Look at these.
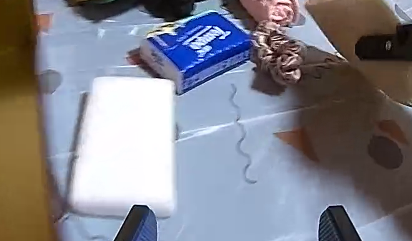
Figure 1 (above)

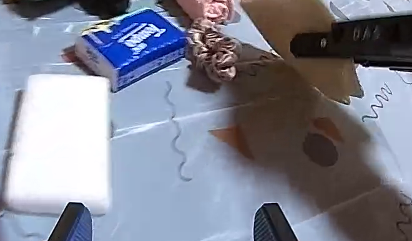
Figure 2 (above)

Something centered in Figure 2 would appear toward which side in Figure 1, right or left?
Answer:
Right
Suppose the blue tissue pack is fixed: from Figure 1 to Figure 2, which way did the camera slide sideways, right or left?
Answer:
Right
